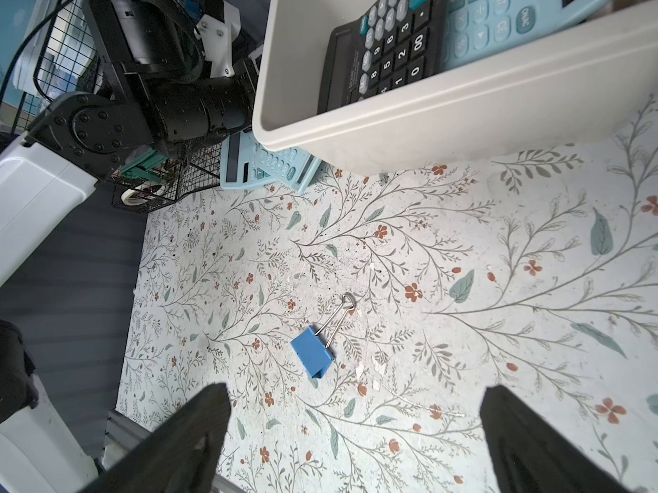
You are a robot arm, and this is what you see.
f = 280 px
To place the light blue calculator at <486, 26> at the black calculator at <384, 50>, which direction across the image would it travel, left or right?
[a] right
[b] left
[b] left
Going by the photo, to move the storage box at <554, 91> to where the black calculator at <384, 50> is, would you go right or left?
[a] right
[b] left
[b] left
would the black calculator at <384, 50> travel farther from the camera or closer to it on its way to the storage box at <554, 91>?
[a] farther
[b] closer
[b] closer
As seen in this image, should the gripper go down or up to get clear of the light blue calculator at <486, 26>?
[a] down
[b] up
[a] down
